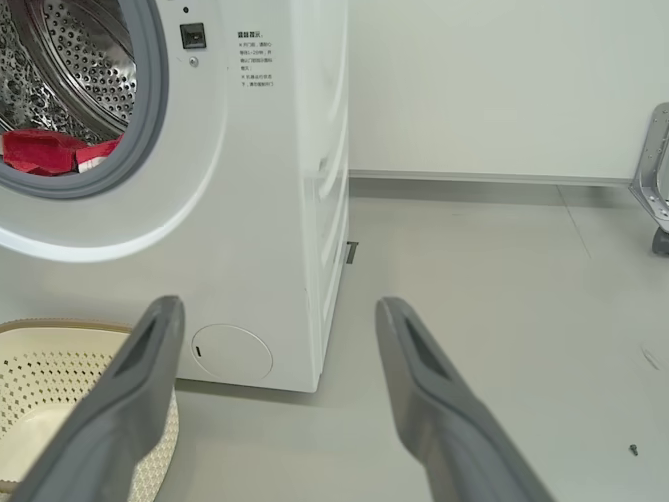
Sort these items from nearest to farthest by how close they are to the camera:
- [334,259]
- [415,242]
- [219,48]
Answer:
[219,48] → [334,259] → [415,242]

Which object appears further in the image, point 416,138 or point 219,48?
point 416,138

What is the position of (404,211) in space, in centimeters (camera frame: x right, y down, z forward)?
(15.5, -8.8, 117.0)

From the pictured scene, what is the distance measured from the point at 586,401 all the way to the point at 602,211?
0.589 meters

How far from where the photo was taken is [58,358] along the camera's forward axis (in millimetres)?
612

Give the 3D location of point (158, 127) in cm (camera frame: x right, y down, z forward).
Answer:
(-18.3, -12.9, 50.1)

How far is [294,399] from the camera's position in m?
0.671

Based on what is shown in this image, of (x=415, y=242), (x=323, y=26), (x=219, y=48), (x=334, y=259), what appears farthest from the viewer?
(x=415, y=242)

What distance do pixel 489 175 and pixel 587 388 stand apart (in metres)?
0.560

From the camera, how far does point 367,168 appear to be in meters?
1.149

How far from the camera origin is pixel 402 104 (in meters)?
1.084

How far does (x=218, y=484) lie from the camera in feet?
1.808

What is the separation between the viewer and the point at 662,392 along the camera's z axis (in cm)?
68.0

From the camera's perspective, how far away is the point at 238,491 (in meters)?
0.542

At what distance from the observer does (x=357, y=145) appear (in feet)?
3.703

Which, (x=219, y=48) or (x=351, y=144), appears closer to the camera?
(x=219, y=48)

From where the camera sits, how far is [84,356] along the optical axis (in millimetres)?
608

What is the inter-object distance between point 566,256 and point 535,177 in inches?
8.76

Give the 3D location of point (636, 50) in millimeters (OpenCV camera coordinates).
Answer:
(556, -370, 1027)

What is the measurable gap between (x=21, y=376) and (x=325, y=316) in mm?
437

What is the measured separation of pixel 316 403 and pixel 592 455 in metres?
0.336

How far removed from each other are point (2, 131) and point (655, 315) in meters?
0.975

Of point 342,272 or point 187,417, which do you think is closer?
point 187,417
